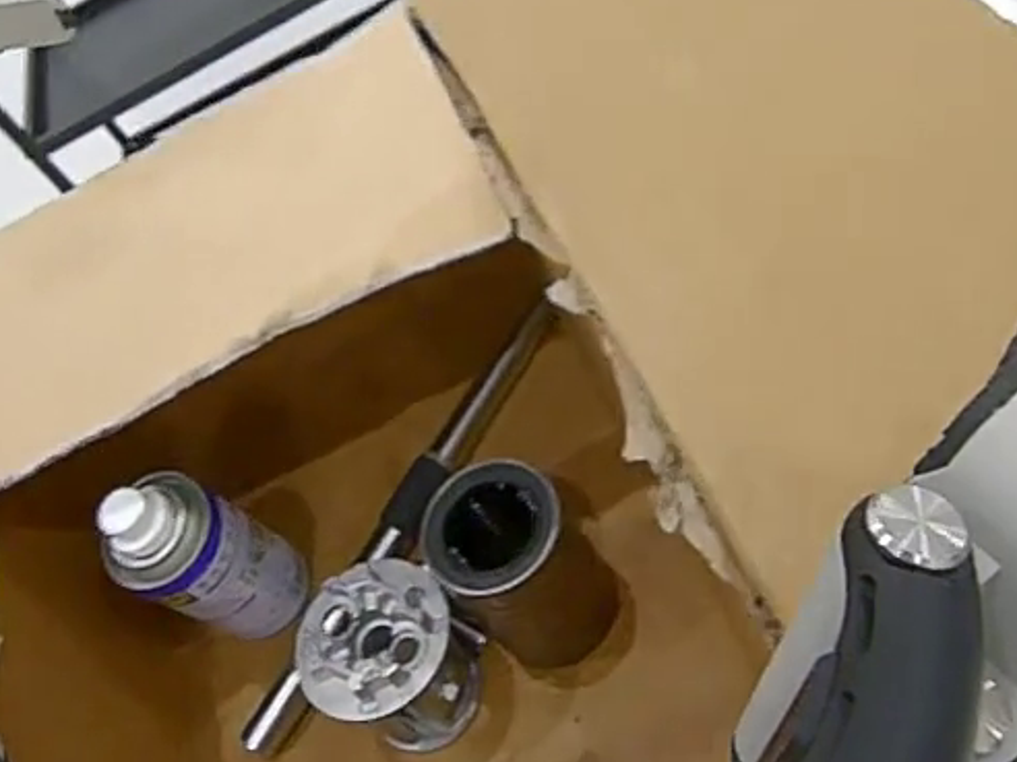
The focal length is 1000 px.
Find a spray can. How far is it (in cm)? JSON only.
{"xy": [199, 558], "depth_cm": 35.1}
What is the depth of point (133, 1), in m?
1.592
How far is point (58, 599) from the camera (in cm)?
36.2
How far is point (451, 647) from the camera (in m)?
0.342
